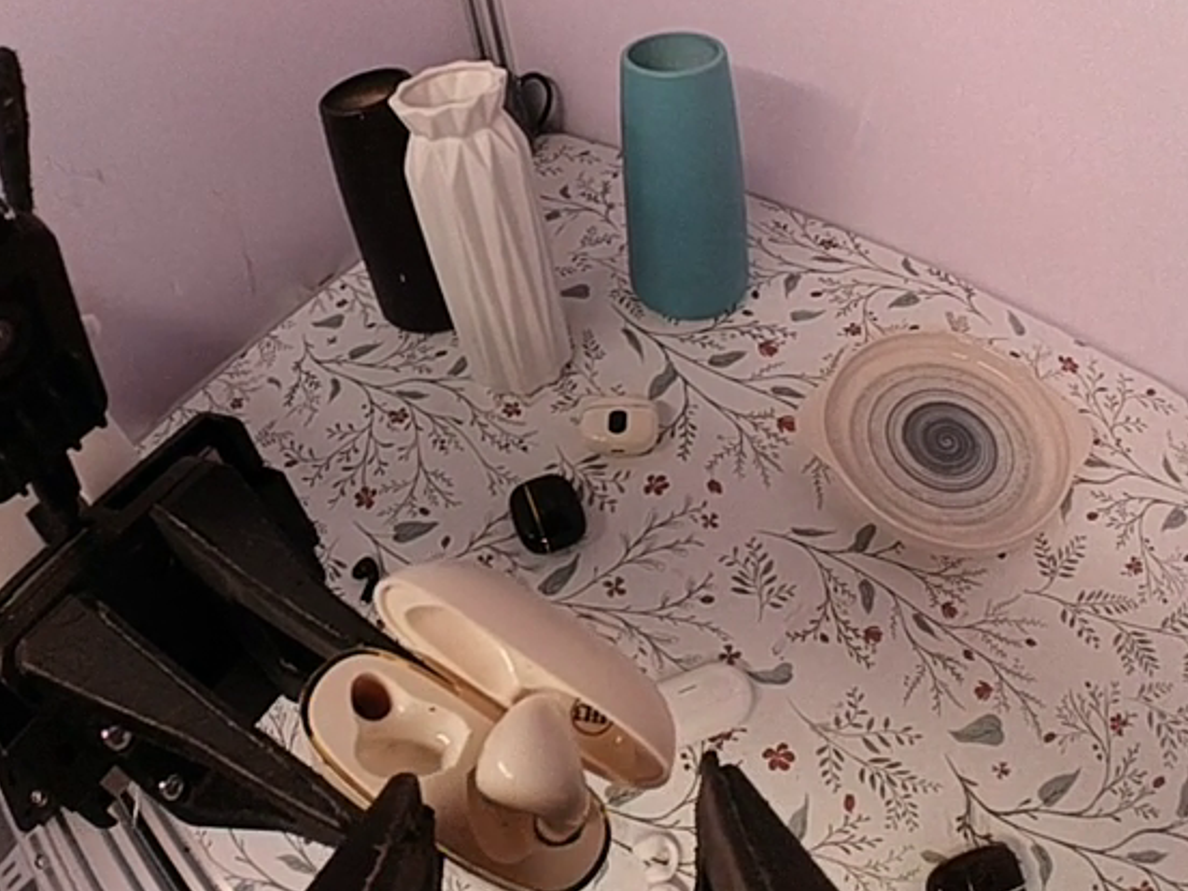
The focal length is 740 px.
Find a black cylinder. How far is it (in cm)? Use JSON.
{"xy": [377, 194], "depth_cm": 50.5}
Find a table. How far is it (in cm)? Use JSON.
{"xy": [874, 625], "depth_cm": 39.9}
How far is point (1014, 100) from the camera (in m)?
0.42
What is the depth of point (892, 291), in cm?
56.5
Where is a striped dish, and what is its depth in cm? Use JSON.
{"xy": [950, 435], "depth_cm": 45.9}
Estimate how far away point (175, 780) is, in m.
0.14
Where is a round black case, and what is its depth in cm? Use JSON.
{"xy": [547, 515], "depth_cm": 45.9}
